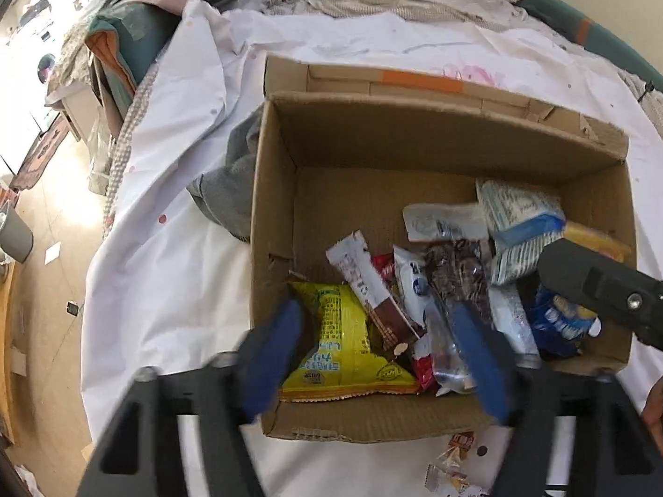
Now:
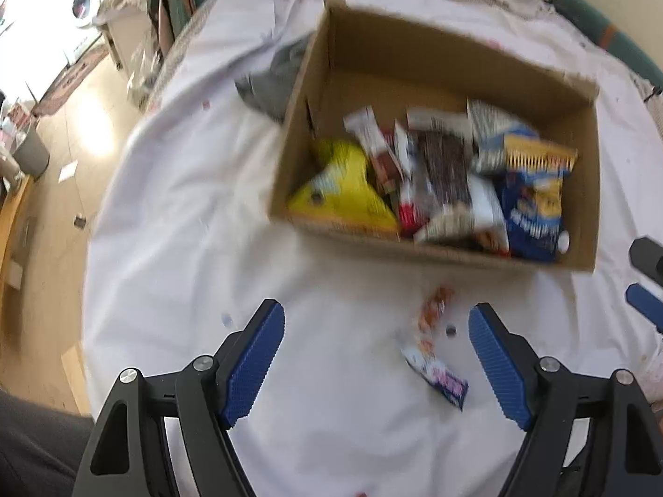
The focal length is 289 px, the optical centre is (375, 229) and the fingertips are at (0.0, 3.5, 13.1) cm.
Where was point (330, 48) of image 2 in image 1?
[288, 148]
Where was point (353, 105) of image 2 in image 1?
[335, 221]
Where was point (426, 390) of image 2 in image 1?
out of view
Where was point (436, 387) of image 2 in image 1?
out of view
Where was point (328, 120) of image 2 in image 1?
[306, 242]
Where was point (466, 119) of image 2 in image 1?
[477, 209]
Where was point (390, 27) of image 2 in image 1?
[358, 111]
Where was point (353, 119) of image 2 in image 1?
[338, 252]
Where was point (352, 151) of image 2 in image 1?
[344, 307]
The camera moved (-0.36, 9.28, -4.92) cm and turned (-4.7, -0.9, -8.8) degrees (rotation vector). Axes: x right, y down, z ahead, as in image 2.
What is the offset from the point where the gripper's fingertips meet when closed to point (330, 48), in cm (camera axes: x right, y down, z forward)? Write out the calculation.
Match in image 1: (288, 148)
Lens distortion: too large to triangulate
Estimated depth ≈ 23.4 cm
Right of the camera ≈ -4.3 cm
Down from the camera ≈ -17.3 cm
Offset = (right, down, depth) − fingertips = (-4.3, -17.3, 23.4) − (0.0, 3.5, 13.1) = (-4.3, -20.8, 10.3) cm
Is that point where the fingertips would close? no
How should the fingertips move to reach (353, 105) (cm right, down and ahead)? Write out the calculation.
Match in image 1: (335, 221)
Lens distortion: too large to triangulate
Estimated depth ≈ 27.9 cm
Right of the camera ≈ -2.3 cm
Down from the camera ≈ -12.8 cm
Offset = (right, down, depth) − fingertips = (-2.3, -12.8, 27.9) − (0.0, 3.5, 13.1) = (-2.3, -16.3, 14.8) cm
Is that point where the fingertips would close? no
